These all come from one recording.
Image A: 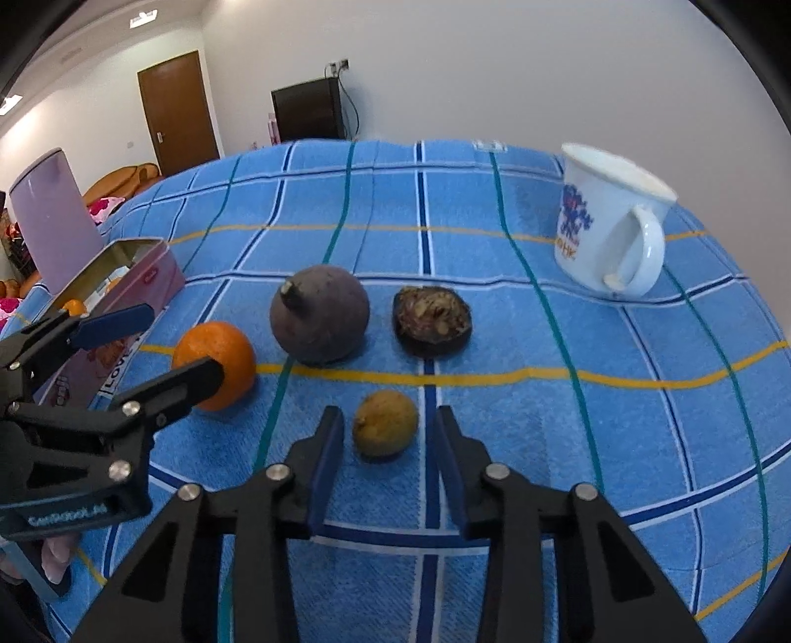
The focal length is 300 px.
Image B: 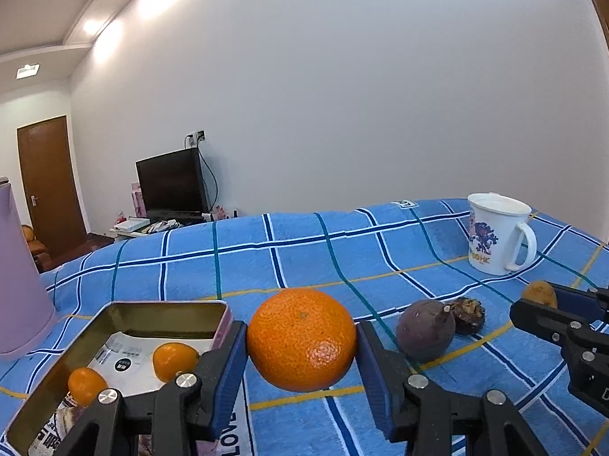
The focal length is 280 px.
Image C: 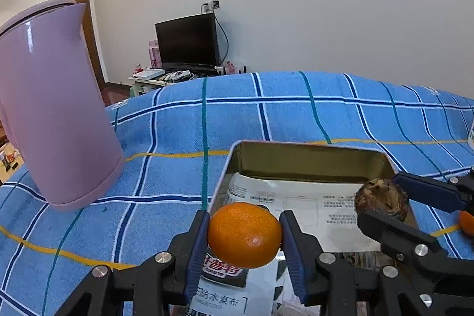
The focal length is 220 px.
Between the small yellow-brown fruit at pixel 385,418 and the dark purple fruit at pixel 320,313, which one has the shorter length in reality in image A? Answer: The small yellow-brown fruit.
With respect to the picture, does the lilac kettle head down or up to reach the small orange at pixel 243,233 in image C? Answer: Down.
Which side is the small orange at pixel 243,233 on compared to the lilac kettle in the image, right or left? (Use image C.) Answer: Right.
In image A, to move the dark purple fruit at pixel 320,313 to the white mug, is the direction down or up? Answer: Up.
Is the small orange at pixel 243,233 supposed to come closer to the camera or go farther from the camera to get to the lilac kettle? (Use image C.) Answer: Farther.
